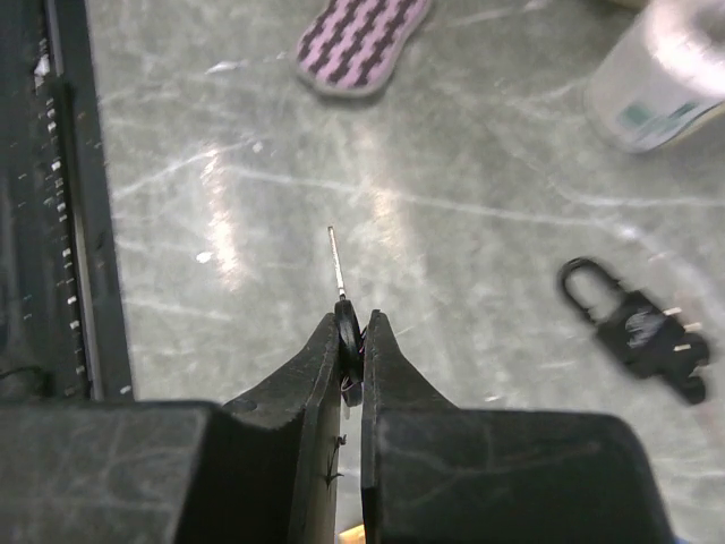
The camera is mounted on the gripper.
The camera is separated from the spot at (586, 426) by 1.3 inches.
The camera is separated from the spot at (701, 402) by 14.0 inches.
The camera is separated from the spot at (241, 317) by 14.4 inches.
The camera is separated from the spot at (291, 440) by 1.9 inches.
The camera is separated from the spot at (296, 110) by 15.7 inches.
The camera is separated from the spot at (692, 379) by 13.7 inches.
